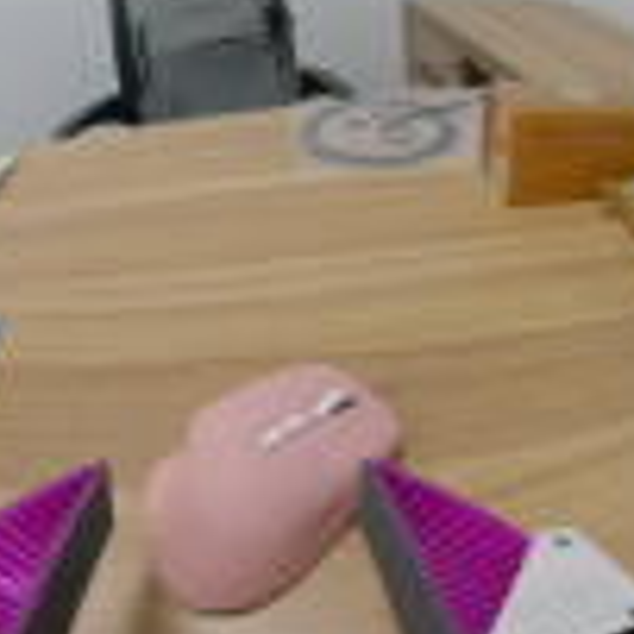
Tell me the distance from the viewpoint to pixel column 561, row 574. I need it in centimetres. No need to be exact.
Pixel column 561, row 574 sits about 9 centimetres away.

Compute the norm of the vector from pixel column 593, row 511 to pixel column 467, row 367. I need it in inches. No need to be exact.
Roughly 4 inches.

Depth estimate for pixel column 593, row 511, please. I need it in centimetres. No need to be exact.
About 21 centimetres.

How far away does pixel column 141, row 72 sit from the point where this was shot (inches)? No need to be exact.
Depth: 44 inches.

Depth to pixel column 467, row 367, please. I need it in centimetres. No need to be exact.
I'd say 28 centimetres.

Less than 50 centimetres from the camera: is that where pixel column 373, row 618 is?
Yes

